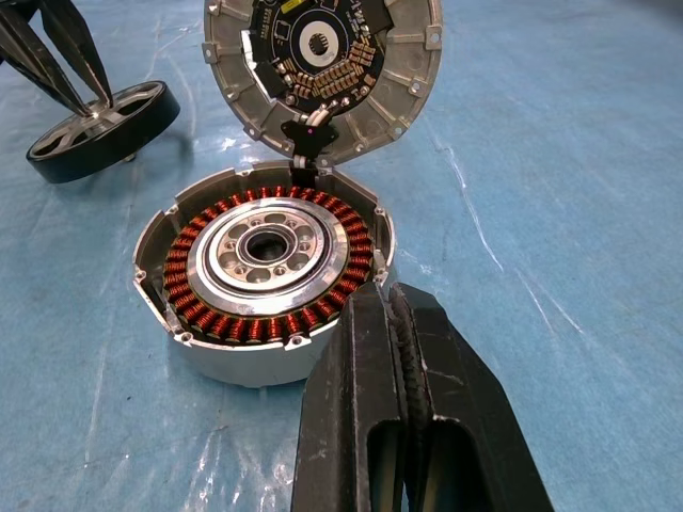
Say how far the spot at pixel 113,109 is from the housing @ 267,273. Round it.

16 cm

From the camera, how far is the housing @ 267,273? Round it.

15 cm

Please tell me the depth of the spot at pixel 506,301 as seen from the camera. Round it.

17 cm

Compare the depth of the spot at pixel 234,27 and the spot at pixel 549,95; which is closer to the camera?

the spot at pixel 234,27

Tell me how far into the scene the spot at pixel 515,390 sits, measured from the camera. Round it.

14 cm

which of the spot at pixel 113,109 and the spot at pixel 408,334 does the camera see from farther away

the spot at pixel 113,109

distance from the spot at pixel 408,334 to the spot at pixel 506,301? Round it.

11 cm

